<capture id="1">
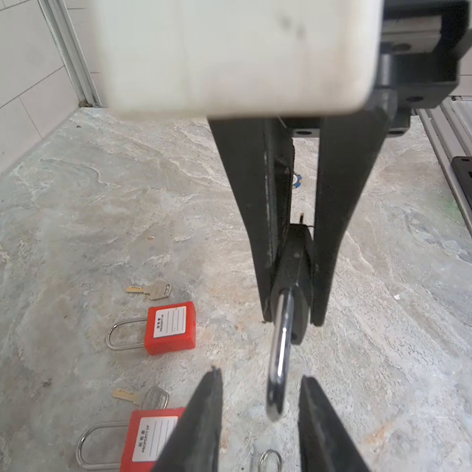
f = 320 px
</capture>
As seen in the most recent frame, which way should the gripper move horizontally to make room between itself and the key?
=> right
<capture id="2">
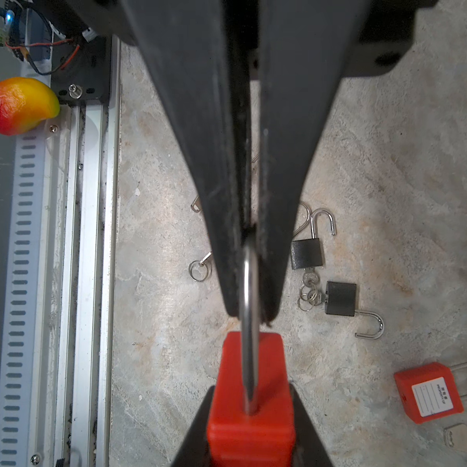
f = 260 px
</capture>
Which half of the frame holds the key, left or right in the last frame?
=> right
